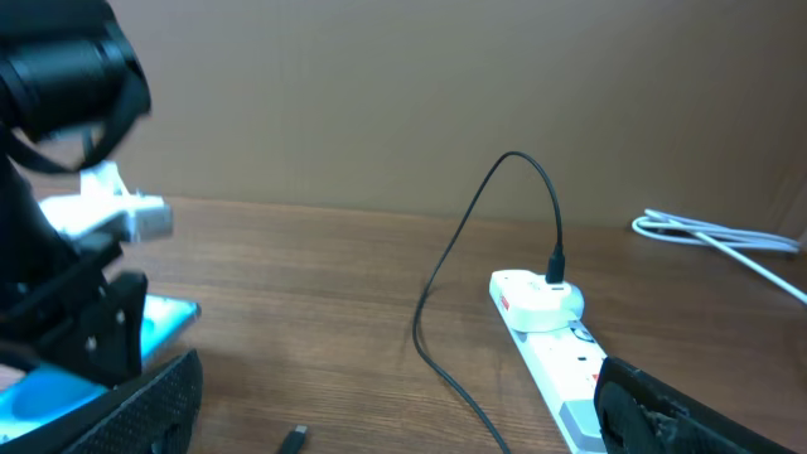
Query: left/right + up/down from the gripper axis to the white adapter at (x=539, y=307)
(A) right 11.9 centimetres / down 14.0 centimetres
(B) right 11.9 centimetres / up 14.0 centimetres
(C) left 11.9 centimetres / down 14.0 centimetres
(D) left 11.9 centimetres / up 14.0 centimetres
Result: (A) right 11.9 centimetres / down 14.0 centimetres
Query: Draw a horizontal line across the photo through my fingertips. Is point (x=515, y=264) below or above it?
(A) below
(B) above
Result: (B) above
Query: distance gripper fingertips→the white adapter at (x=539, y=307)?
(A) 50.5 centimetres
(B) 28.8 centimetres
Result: (B) 28.8 centimetres
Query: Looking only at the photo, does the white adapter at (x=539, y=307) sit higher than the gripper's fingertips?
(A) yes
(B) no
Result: (A) yes
